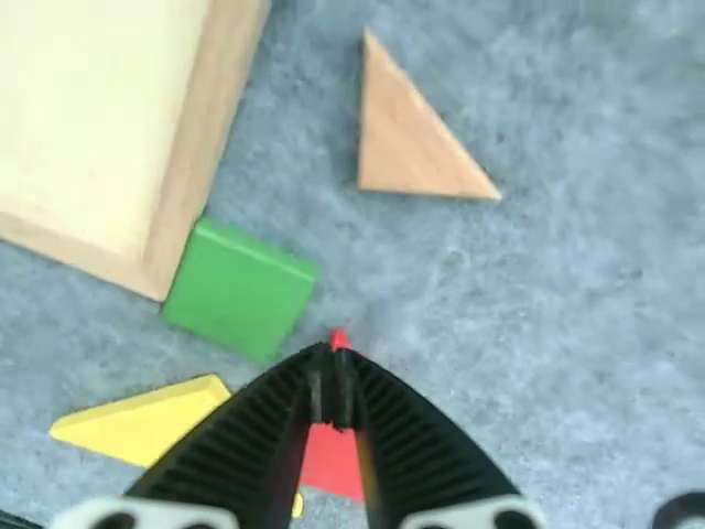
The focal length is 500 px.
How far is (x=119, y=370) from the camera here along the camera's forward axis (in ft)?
0.55

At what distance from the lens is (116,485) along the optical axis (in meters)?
0.20

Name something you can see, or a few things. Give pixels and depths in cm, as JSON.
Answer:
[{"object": "yellow triangle", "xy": [141, 419], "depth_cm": 16.8}, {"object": "red triangle", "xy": [332, 456], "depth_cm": 17.5}, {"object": "wood-coloured triangle", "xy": [407, 137], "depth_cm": 11.1}, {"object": "green square", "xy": [240, 289], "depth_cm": 13.6}]

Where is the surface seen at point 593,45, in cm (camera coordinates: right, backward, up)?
(4.9, -10.6, 4.7)

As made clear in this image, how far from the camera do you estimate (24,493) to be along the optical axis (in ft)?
0.69

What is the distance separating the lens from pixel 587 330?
0.479 feet

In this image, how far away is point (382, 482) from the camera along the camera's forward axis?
8.6 cm

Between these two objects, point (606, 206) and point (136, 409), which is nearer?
point (606, 206)

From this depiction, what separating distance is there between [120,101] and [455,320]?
10.5cm

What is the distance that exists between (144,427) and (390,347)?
89mm

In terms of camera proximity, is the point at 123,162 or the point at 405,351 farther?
the point at 405,351

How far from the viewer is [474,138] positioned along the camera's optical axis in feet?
0.39

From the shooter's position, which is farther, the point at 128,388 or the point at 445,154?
the point at 128,388

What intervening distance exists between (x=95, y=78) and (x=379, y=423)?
101 mm

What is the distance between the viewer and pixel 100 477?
19.9cm

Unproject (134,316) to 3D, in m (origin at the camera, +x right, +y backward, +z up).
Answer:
(-0.071, -0.154, -0.016)

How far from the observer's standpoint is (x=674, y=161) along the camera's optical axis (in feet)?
0.39

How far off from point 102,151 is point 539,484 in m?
0.18
